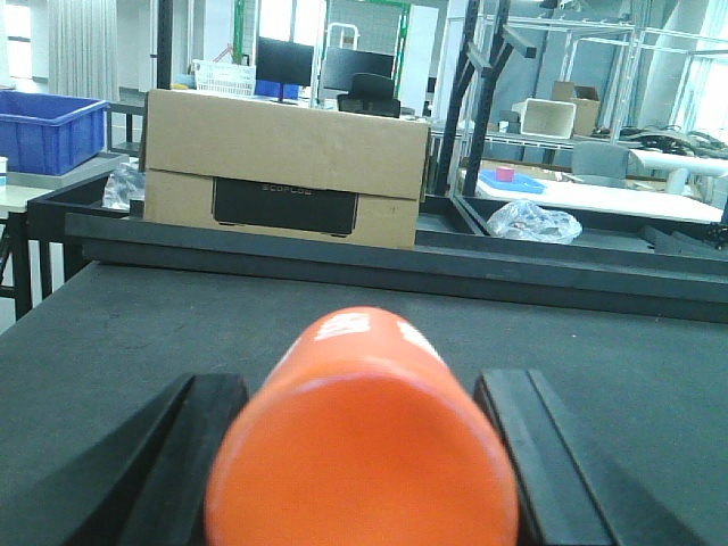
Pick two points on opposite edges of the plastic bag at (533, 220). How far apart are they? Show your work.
Physical size ≈ 26.2 cm
Endpoints: (490, 216), (581, 225)
Apparent size = sqrt((581 - 490)^2 + (225 - 216)^2) = 91 px
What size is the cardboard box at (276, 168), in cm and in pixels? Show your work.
Physical size ≈ 44.6 cm
Endpoints: (147, 155), (421, 184)
Apparent size = sqrt((421 - 147)^2 + (184 - 155)^2) = 276 px
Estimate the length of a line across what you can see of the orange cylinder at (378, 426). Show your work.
Physical size ≈ 3.8 cm
Endpoints: (231, 426), (489, 426)
Apparent size = 489 - 231 = 258 px
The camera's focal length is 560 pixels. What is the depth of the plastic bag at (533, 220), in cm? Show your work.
Distance from the camera = focal length * physical size / apparent size = 560 * 26.2 / 91 = 161.2 cm
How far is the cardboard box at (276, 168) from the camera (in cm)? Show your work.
Distance from the camera = focal length * physical size / apparent size = 560 * 44.6 / 276 = 90.5 cm
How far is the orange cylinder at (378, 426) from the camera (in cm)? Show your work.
Distance from the camera = focal length * physical size / apparent size = 560 * 3.8 / 258 = 8.2 cm
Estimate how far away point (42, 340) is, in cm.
69.3
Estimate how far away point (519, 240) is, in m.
1.175
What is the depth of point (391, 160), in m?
0.923
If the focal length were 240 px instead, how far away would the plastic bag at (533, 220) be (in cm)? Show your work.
Distance from the camera = focal length * physical size / apparent size = 240 * 26.2 / 91 = 69.1 cm
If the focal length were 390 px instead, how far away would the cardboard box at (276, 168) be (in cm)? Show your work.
Distance from the camera = focal length * physical size / apparent size = 390 * 44.6 / 276 = 63.0 cm
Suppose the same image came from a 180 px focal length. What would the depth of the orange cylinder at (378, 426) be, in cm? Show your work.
Distance from the camera = focal length * physical size / apparent size = 180 * 3.8 / 258 = 2.7 cm
